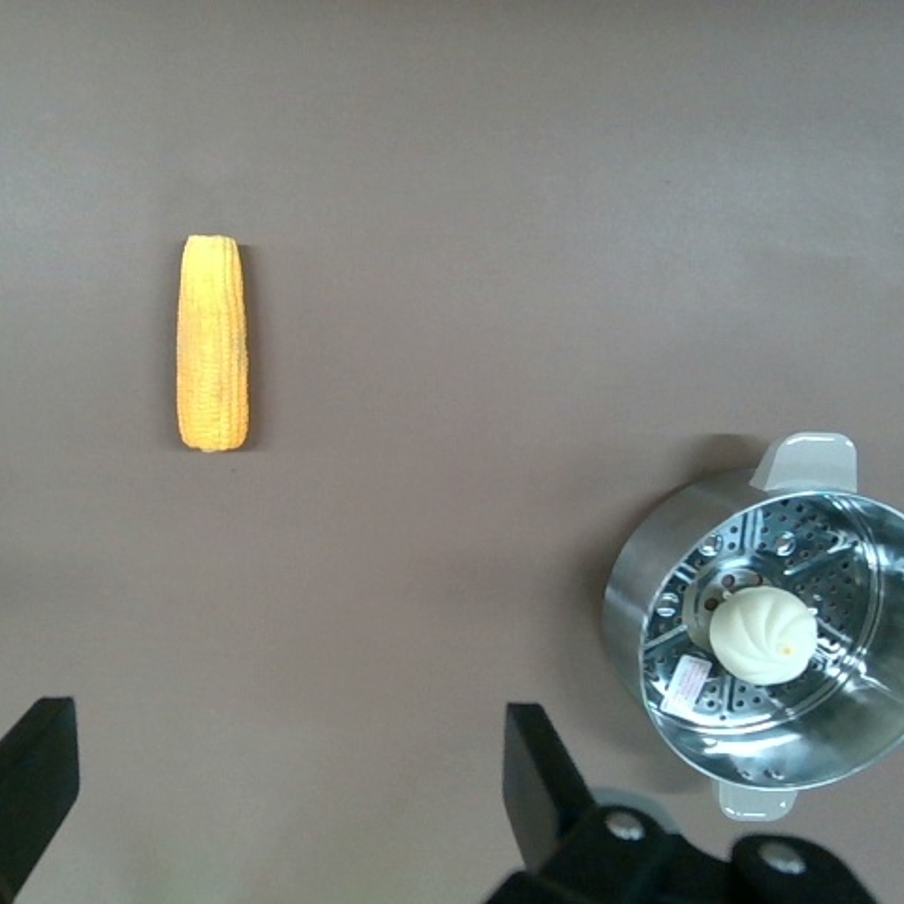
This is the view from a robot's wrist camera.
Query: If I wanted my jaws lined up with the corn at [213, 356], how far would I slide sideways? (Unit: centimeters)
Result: 7.8cm to the left, more or less.
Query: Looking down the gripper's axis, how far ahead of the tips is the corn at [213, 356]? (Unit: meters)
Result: Roughly 0.360m.
